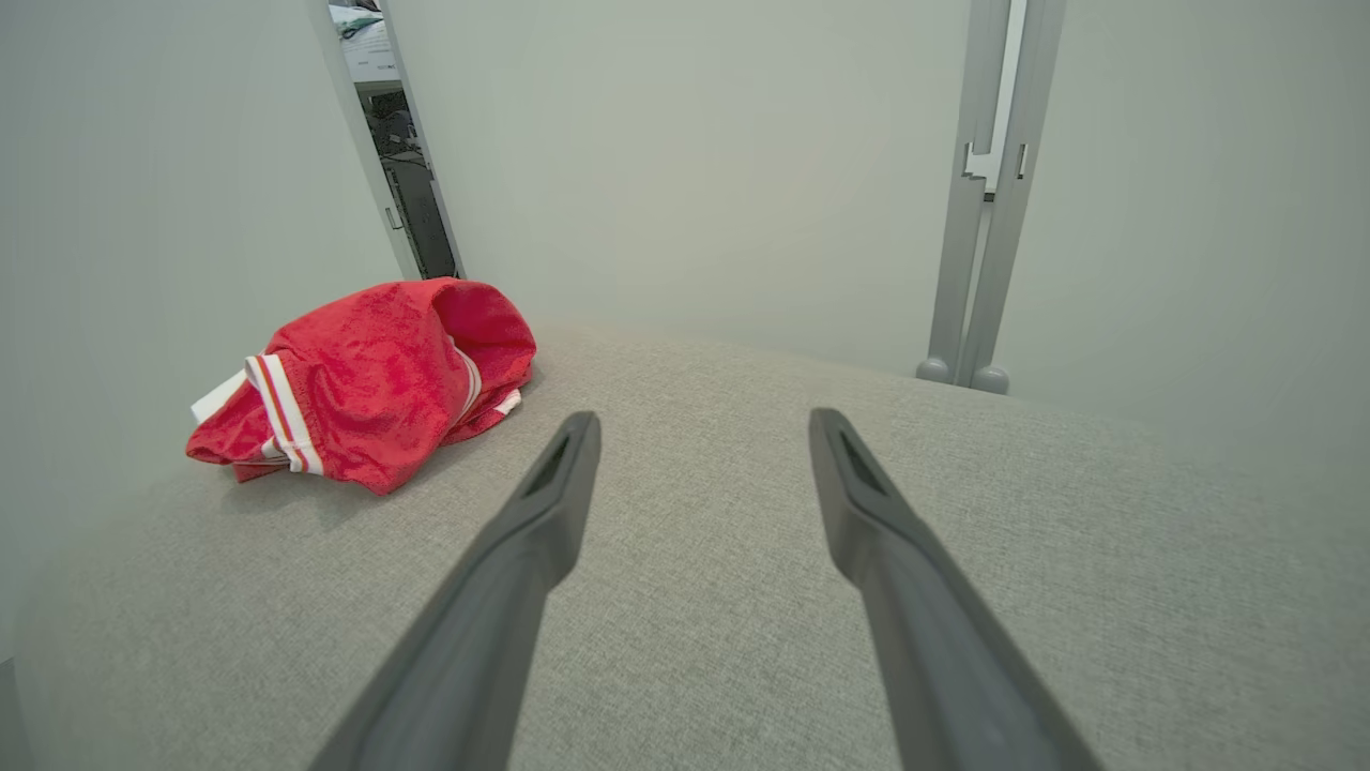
the red garment at pixel [387, 376] is the destination; in depth from the camera, the fabric at pixel [1162, 563] goes farther
The vertical direction in the picture that takes the red garment at pixel [387, 376] to the fabric at pixel [1162, 563] is down.
The fabric at pixel [1162, 563] lies, in relation to the red garment at pixel [387, 376], on the right side of it in the image.
